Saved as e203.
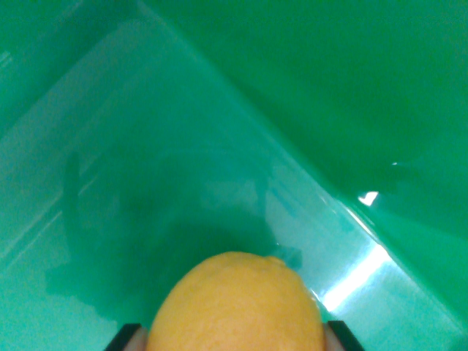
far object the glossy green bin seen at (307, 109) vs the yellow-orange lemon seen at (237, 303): The glossy green bin
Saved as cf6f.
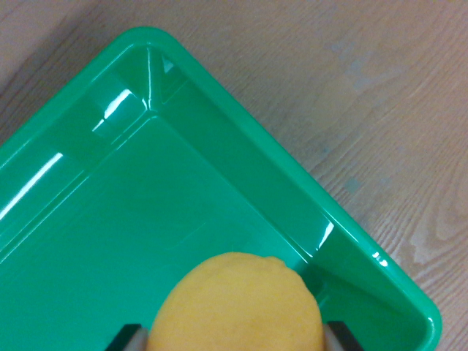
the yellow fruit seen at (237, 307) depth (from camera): 119mm
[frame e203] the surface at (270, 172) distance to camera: 172mm
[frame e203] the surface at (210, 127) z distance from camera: 167mm
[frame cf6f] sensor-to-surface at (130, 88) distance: 323mm
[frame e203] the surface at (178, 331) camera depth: 120mm
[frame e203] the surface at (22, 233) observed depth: 156mm
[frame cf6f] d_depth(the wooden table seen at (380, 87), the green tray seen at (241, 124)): 152mm
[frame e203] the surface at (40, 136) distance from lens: 156mm
